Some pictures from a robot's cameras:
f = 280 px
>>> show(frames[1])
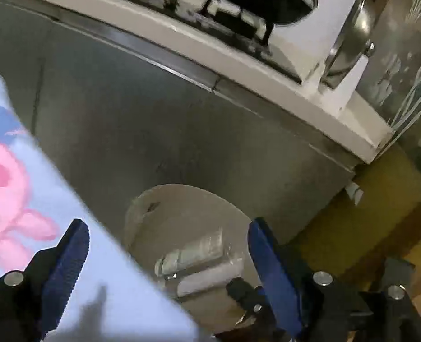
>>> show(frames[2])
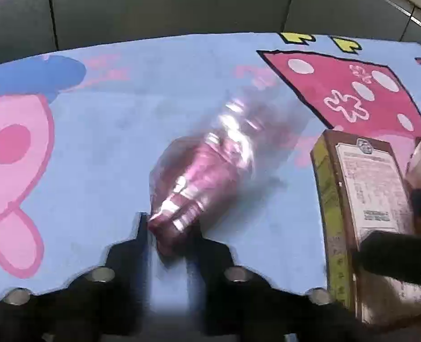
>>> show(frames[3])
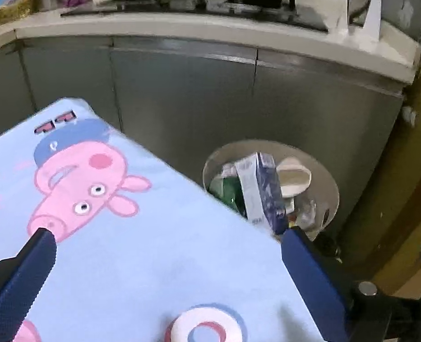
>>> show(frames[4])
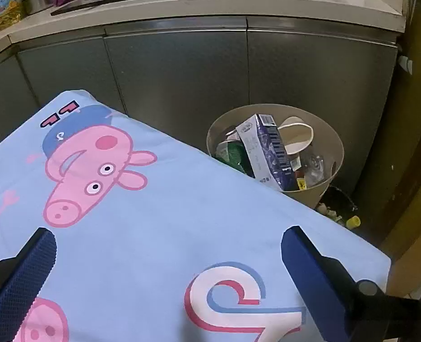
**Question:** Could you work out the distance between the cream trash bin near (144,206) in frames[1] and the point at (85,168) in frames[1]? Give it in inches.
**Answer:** ~15.9 in

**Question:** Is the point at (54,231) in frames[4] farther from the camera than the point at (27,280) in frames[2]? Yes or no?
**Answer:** yes

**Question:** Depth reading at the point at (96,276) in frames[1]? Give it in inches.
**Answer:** ~8.2 in

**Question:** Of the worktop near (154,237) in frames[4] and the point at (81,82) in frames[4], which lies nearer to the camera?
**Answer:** the worktop near (154,237) in frames[4]

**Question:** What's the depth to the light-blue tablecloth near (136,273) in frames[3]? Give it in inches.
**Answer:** ~10.3 in

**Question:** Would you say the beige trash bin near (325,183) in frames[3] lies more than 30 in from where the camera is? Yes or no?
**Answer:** no

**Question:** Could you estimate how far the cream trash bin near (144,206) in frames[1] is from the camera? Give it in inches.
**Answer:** ~13.7 in

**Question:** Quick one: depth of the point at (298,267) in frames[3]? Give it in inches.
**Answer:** ~4.1 in

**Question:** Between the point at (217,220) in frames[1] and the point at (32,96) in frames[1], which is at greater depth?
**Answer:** the point at (32,96) in frames[1]

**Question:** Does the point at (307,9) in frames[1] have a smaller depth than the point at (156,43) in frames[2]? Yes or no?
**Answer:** no

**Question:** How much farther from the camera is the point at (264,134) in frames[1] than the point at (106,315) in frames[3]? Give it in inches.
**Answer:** 12.8 in

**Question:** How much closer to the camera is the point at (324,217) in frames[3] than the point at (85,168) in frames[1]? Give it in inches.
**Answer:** 10.2 in

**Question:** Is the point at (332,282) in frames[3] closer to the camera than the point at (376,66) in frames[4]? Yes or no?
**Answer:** yes

